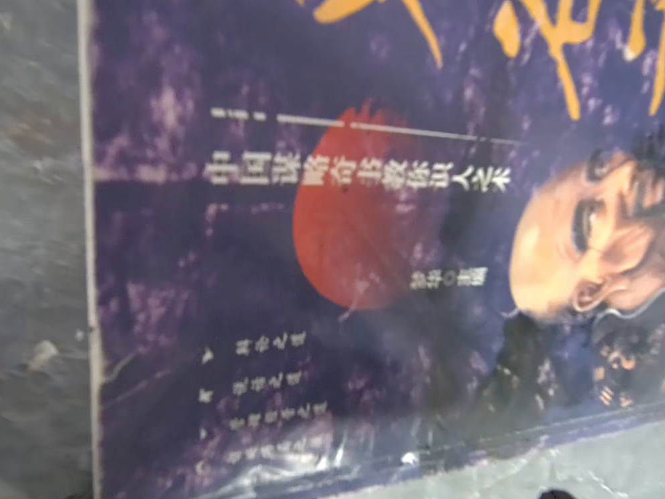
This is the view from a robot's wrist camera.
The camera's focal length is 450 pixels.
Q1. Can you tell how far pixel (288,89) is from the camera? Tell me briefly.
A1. From the lens, pixel (288,89) is about 0.088 m away.

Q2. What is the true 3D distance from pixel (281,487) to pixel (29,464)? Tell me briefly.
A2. A string stretched from pixel (281,487) to pixel (29,464) would measure 0.055 m.

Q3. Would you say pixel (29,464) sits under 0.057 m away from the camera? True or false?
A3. False

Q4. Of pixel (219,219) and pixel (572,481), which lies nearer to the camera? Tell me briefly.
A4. Between pixel (572,481) and pixel (219,219), the nearer to the camera turns out to be pixel (219,219).

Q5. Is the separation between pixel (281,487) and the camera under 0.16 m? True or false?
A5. True

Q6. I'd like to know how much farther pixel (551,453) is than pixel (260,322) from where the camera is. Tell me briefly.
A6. How much farther pixel (551,453) is than pixel (260,322) from the camera: 0.062 m.

